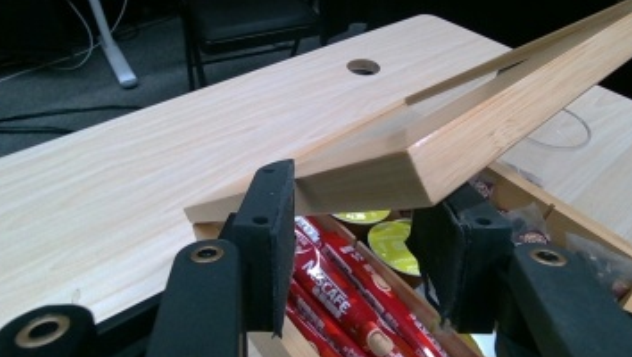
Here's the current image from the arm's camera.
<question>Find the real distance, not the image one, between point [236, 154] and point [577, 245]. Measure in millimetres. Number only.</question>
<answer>326</answer>
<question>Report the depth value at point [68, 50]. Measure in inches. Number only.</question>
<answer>62.2</answer>
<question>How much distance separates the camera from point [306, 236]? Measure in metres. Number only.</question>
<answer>0.255</answer>
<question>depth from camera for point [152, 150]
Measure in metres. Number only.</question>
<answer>0.431</answer>
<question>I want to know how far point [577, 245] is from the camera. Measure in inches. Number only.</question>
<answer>10.6</answer>
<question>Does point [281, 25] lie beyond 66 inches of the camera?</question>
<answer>no</answer>
